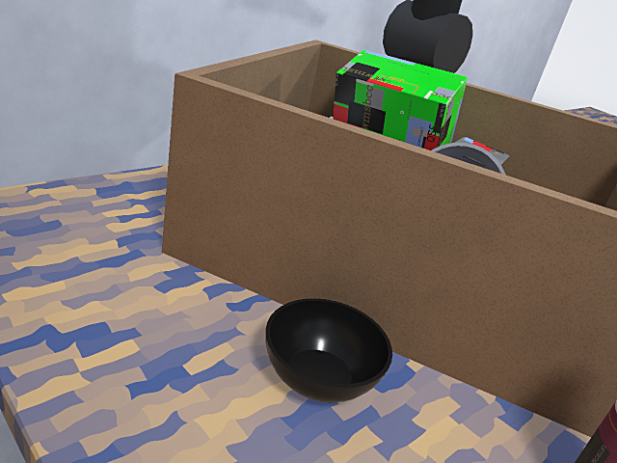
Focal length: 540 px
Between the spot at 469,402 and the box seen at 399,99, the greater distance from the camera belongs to the box seen at 399,99.
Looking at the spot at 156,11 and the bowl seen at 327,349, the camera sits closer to the bowl seen at 327,349.
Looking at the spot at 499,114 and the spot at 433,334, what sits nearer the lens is the spot at 433,334.
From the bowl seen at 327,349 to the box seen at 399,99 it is 10.4 inches.
